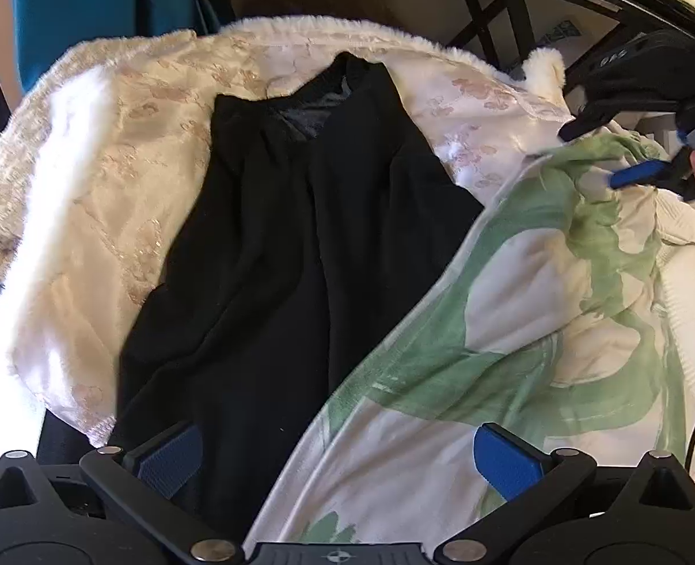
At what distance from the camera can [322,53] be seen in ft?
1.573

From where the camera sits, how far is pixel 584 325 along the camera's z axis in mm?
276

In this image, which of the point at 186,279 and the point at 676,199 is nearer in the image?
the point at 186,279

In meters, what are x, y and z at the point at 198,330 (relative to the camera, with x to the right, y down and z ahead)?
(-0.089, 0.028, 0.249)

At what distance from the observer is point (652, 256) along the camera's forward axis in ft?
1.195

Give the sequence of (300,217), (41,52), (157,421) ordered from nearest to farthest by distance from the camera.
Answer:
(157,421), (300,217), (41,52)

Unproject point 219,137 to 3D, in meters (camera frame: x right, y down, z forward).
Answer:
(-0.107, -0.124, 0.340)

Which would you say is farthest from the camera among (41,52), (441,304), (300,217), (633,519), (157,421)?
(41,52)

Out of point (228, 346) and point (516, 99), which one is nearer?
point (228, 346)

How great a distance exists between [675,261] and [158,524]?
53.9 centimetres

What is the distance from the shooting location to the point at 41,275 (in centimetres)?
21.3

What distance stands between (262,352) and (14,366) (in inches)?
6.22

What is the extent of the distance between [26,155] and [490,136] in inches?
16.18

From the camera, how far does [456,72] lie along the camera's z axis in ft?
1.528

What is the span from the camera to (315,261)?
29.1 centimetres

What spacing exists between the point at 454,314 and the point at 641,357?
18.4 cm

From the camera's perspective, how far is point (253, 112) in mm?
388

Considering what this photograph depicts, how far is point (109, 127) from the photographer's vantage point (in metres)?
0.263

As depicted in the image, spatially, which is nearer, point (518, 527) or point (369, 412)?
point (518, 527)

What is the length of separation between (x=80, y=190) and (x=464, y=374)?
0.266 meters

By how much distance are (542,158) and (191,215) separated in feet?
0.891

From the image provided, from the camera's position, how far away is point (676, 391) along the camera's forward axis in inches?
10.98

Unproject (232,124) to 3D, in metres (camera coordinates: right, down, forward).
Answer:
(-0.100, -0.141, 0.355)
